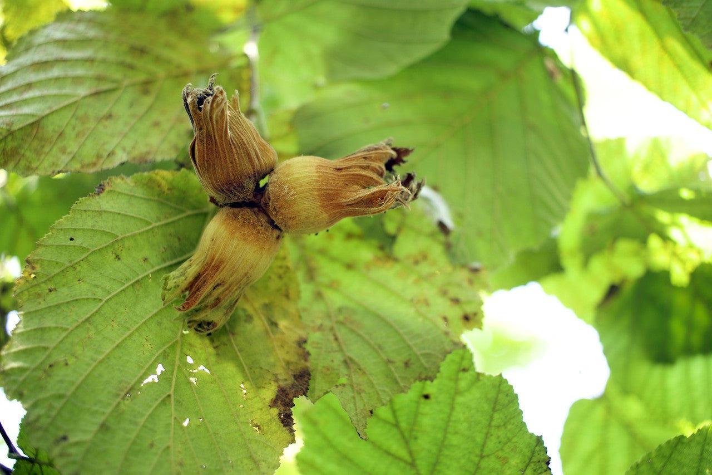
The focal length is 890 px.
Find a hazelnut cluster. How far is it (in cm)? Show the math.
Position in the image: (266, 205)
Edge pixels: (163, 279), (389, 142)
Span in the image = √((389 − 163)² + (279 − 142)²) = 264 px
Physical span ≈ 6.5 cm
Distance = focal length × physical span ÷ span in the image = 890 × 6.5 ÷ 264 = 21.9 cm
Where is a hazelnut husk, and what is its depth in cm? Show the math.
Position in the image: (337, 188)
Edge pixels: (261, 204), (412, 174)
Span in the image = √((412 − 261)² + (204 − 174)²) = 154 px
Physical span ≈ 3.8 cm
Distance = focal length × physical span ÷ span in the image = 890 × 3.8 ÷ 154 = 22.0 cm
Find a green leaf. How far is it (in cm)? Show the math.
Position in the image: (469, 135)
Edge pixels: (328, 88), (576, 178)
Span in the image = √((576 − 328)² + (178 − 88)²) = 264 px
Physical span ≈ 9.4 cm
Distance = focal length × physical span ÷ span in the image = 890 × 9.4 ÷ 264 = 31.7 cm
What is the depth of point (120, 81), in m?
0.256
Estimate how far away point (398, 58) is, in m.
0.295
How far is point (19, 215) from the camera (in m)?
0.352
